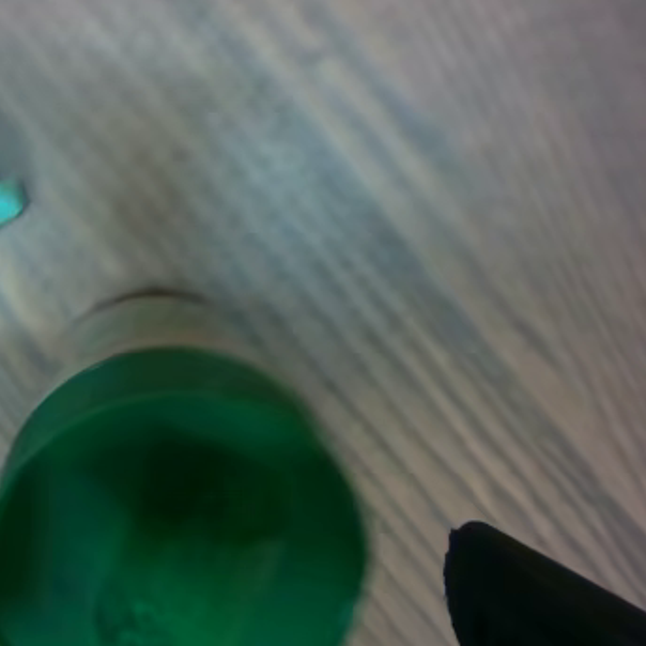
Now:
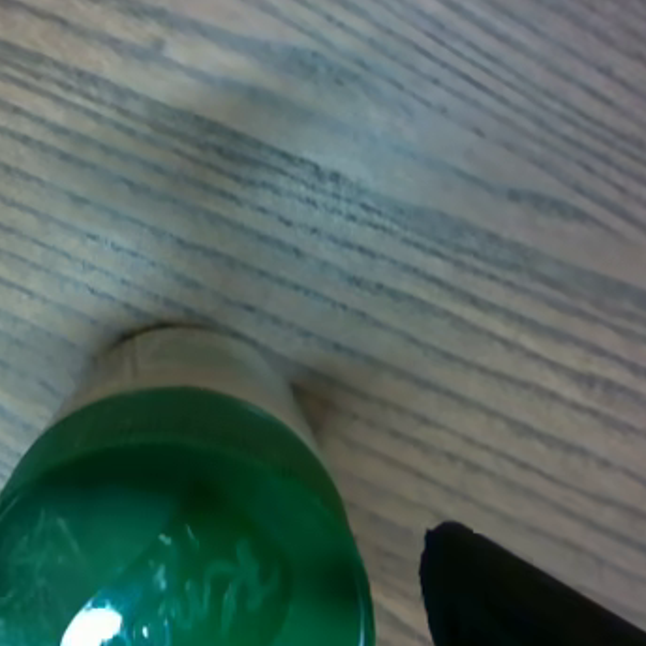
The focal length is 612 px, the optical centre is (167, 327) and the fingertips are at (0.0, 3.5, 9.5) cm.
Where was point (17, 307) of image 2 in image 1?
[73, 222]
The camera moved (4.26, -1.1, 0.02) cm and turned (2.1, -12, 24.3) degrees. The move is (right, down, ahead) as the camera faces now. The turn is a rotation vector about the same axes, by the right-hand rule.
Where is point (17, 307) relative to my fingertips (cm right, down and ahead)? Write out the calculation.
Same point in image 1: (73, 222)
Lens distortion: small
With the camera's turn undone = (73, 222) rotated by (-2.1, 12, -24.3) degrees = (169, 266)
Parallax in x = 169 − 17 = 152 px
Pixels from centre = 169 − 167 = 2 px
Depth = (focal length × move right − pixels from centre × move ahead) / parallax = (612 × 4.26 − 2 × 0.02) / 152 = (2607.12 − 0.04) / 152 = 2607.08 / 152 = 17.2 cm
Right of the camera = (x − centre x) × depth / focal length = (17 − 167) × 17.2 / 612 = -4.2 cm
Down from the camera = (y − centre y) × depth / focal length = (307 − 327) × 17.2 / 612 = -0.6 cm
From the fingertips = (right, down, depth) − fingertips = (-4.2, -0.6, 17.2) − (0.0, 3.5, 9.5) = (-4.2, -4.1, 7.7) cm
If I closed now, would that point be between the fingertips? no
